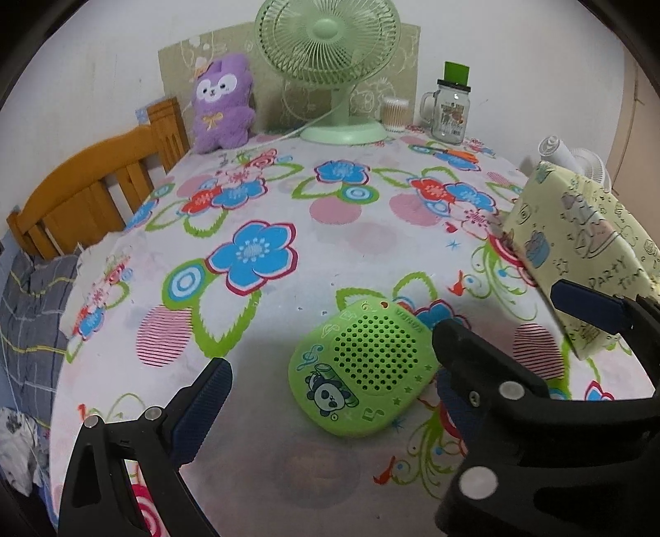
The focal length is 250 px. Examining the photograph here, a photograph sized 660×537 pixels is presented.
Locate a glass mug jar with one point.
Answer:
(452, 114)

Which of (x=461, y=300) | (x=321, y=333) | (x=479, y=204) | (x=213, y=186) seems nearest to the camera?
(x=321, y=333)

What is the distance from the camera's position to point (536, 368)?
13.6cm

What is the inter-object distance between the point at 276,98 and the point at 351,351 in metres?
0.564

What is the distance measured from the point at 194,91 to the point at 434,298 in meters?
0.571

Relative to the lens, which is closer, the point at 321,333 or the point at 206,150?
the point at 321,333

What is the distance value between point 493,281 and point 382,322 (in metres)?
0.115

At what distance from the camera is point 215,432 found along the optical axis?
12.0 cm

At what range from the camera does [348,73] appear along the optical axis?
0.910 ft

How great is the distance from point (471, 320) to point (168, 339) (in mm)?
224

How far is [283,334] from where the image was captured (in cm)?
16.3

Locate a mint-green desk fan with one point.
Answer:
(330,54)

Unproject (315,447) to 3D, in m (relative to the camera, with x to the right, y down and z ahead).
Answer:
(-0.009, 0.085, 0.117)

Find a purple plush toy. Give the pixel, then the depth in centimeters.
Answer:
(223, 103), 35.1 centimeters

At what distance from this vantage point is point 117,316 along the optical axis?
0.170m

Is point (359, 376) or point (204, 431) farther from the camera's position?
point (359, 376)

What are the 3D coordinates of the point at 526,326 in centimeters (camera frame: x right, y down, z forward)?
(15.6, 3.1, 15.9)

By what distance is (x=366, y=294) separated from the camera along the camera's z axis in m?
0.183

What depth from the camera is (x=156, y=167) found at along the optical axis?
48.1 cm

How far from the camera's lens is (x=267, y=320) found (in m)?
0.170
